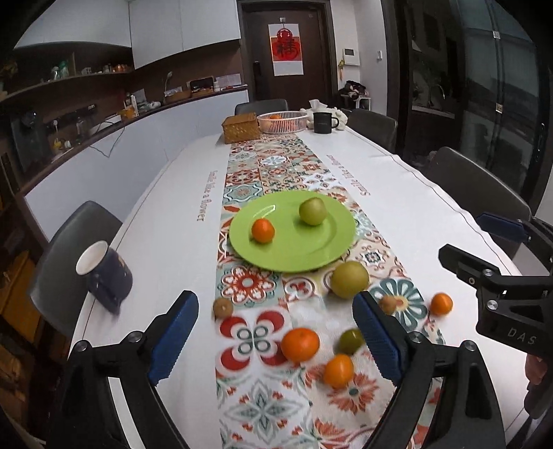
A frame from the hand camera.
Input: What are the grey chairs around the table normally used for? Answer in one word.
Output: Sitting
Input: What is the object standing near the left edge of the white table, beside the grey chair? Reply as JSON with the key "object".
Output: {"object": "mug"}
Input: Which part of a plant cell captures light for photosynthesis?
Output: The chloroplast
Input: What is the distance between the camera and the big pear @ column 348, row 280? I need it in cm. Leave out the unit.
Output: 24.4
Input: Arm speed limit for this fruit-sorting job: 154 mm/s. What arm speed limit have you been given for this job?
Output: The arm speed limit for this job is 154 mm/s.
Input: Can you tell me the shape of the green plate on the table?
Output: The green plate is round.
